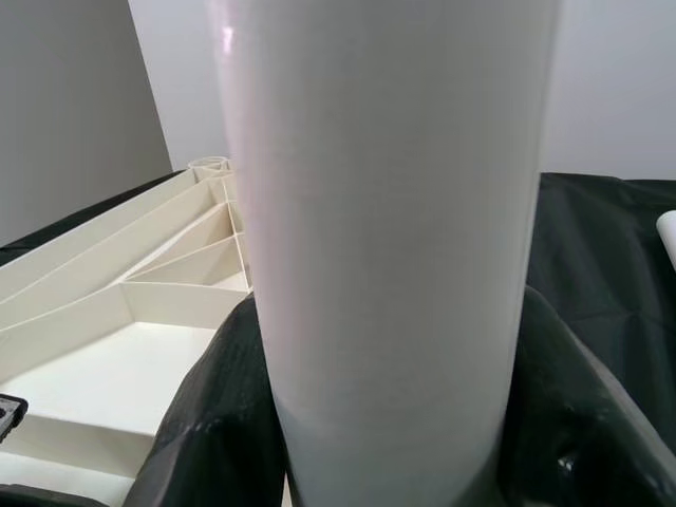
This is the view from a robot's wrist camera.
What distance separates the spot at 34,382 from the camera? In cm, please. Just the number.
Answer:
25.6
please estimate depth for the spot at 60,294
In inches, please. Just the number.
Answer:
12.4
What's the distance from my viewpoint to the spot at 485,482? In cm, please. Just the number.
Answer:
6.1
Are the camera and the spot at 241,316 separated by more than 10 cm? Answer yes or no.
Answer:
No.
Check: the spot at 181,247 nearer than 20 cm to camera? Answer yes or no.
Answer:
No.
